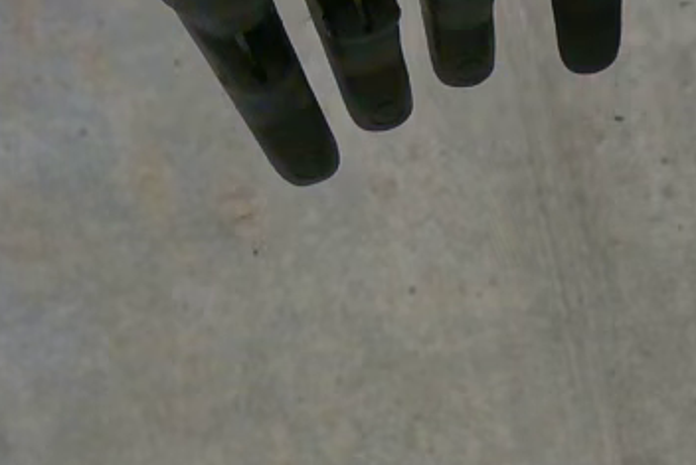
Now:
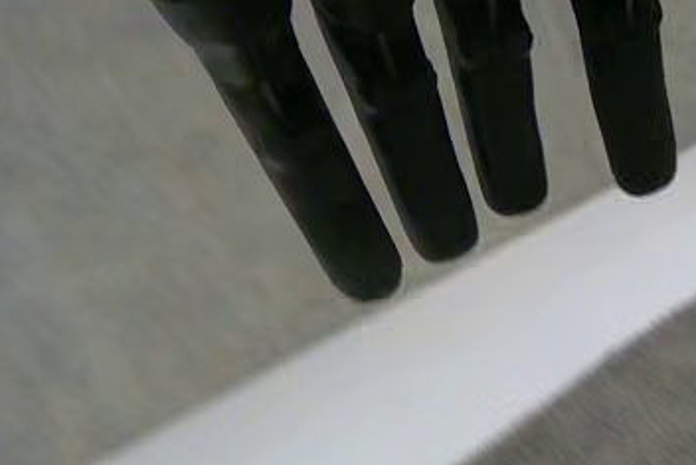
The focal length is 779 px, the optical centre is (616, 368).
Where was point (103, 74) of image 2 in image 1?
[215, 446]
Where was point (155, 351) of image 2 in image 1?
out of view
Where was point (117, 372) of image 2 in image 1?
out of view
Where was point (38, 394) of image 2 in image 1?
out of view
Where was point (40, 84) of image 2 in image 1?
[161, 449]
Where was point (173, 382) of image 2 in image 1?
out of view
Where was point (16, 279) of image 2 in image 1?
out of view
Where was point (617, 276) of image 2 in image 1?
out of view
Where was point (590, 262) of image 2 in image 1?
out of view
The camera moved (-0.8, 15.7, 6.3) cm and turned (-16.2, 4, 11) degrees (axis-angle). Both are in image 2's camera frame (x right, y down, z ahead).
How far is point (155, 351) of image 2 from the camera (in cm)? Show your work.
In image 1: out of view, so can't triangulate
Depth by eye ≈ 58.5 cm
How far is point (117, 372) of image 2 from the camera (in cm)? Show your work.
In image 1: out of view, so can't triangulate
Depth by eye ≈ 57.8 cm
